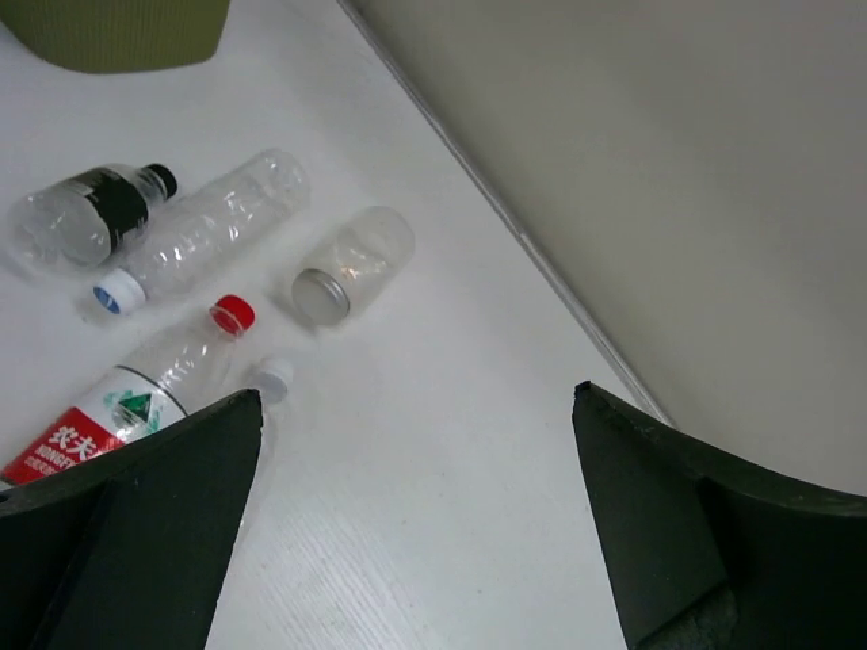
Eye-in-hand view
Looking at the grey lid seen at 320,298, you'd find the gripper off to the right in this shot.
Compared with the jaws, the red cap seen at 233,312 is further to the left in the image.
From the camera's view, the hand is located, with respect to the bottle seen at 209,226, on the right.
